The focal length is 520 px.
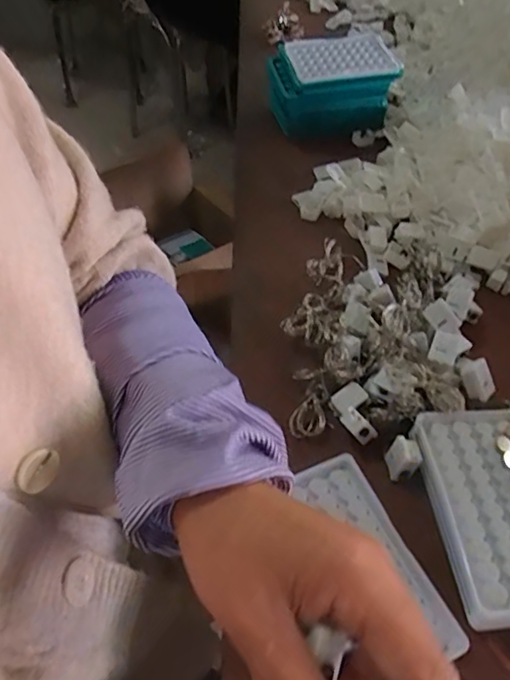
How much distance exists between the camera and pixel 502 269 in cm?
48.7

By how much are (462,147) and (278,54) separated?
26.7cm

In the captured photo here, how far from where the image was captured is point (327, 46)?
661 mm

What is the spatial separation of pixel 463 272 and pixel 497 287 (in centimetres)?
3.4

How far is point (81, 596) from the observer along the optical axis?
293mm

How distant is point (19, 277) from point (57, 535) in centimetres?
14.8

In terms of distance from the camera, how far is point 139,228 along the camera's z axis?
15.59 inches

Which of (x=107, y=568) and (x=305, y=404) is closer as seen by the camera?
(x=107, y=568)

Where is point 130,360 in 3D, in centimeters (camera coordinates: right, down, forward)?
(-7.0, 1.2, 29.2)

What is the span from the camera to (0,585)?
246 millimetres

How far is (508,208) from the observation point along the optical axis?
1.628ft

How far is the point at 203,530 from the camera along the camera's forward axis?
215 mm

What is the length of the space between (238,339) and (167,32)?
1.824 meters

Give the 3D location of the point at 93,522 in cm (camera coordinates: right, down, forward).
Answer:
(-10.2, 11.5, 32.5)

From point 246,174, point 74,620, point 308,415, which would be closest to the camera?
point 74,620

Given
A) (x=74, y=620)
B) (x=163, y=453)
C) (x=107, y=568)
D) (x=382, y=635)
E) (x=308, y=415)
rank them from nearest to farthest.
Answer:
(x=382, y=635)
(x=163, y=453)
(x=74, y=620)
(x=107, y=568)
(x=308, y=415)

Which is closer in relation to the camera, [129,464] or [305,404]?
[129,464]

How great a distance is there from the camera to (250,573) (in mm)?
198

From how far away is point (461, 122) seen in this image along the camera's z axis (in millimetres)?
587

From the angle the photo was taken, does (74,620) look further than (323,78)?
No

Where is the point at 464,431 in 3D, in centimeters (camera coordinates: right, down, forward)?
(14.5, 6.3, 35.7)

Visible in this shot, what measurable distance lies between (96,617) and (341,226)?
0.418m

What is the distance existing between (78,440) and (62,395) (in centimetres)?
2.9
